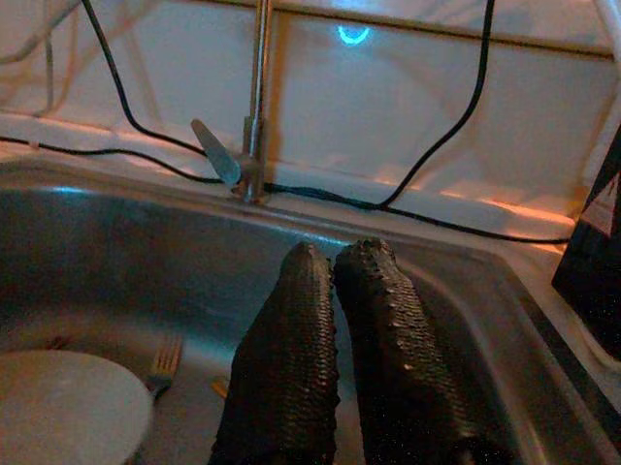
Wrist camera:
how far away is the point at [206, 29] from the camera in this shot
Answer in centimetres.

41.2 centimetres.

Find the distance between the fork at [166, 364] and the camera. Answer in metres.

0.417 metres.

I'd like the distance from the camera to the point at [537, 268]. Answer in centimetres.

35.9 centimetres.

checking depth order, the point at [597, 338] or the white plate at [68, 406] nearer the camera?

The point at [597, 338].

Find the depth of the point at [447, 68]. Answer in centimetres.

38.8 centimetres.

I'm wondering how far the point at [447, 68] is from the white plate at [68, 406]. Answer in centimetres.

45.6 centimetres.

